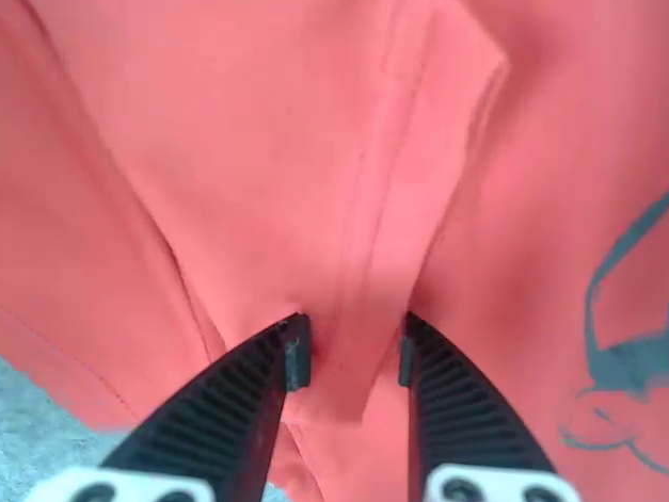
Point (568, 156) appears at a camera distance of 11.6 cm.
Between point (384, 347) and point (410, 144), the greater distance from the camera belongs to point (384, 347).
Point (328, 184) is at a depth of 12.7 cm.
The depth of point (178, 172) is 13.2 cm.
